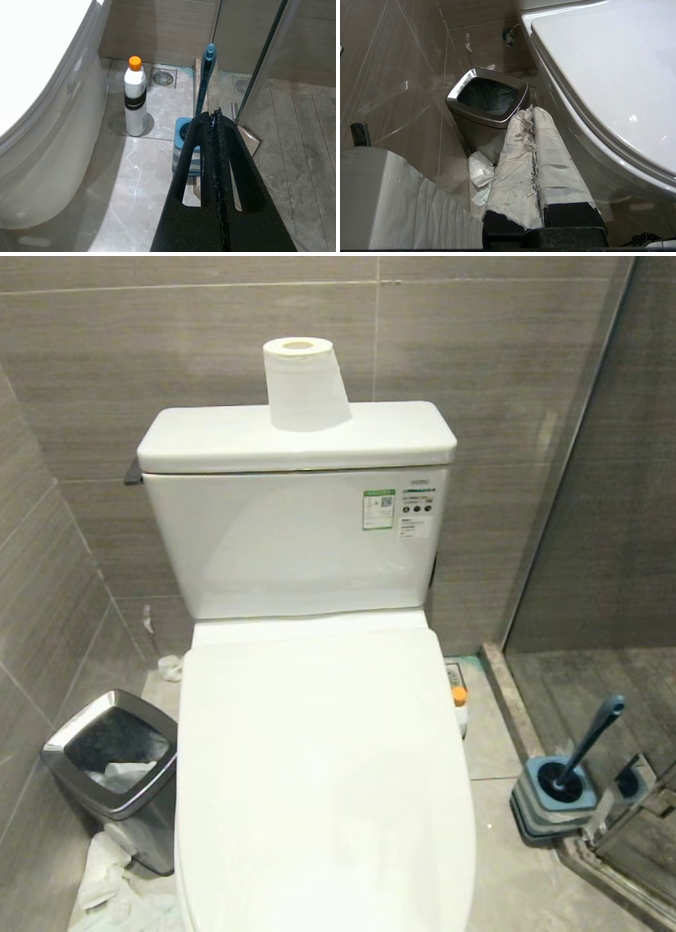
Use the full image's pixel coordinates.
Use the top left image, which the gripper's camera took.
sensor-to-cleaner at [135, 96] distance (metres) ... 0.778
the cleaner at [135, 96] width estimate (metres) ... 0.061
